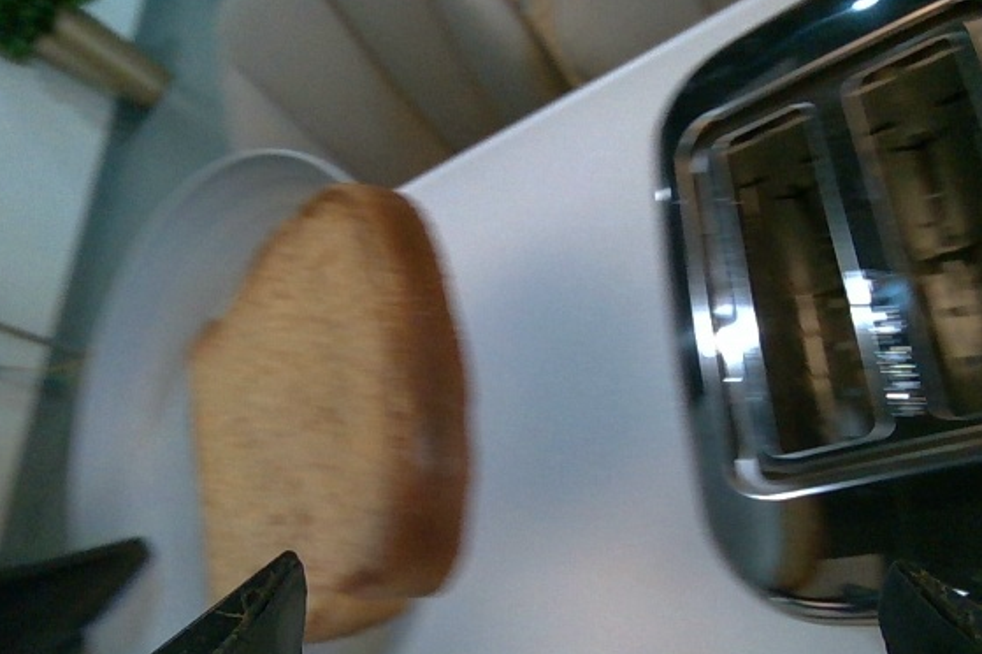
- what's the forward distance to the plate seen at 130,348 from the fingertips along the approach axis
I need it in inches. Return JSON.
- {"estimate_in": 7.3}
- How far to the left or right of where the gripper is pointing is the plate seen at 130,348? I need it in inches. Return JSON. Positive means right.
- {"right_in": -6.9}
